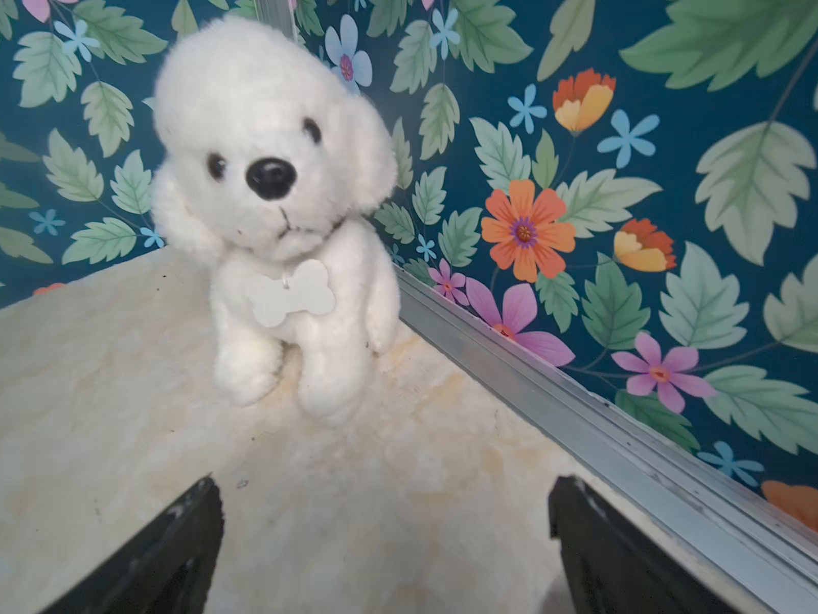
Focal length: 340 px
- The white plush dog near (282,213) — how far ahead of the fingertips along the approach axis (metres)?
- Approx. 0.110 metres.
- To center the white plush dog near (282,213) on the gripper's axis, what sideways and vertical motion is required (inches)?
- Left: 1.9 inches, then up: 1.9 inches.
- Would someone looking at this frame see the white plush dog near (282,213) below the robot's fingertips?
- No.
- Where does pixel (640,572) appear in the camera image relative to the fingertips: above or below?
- Below.
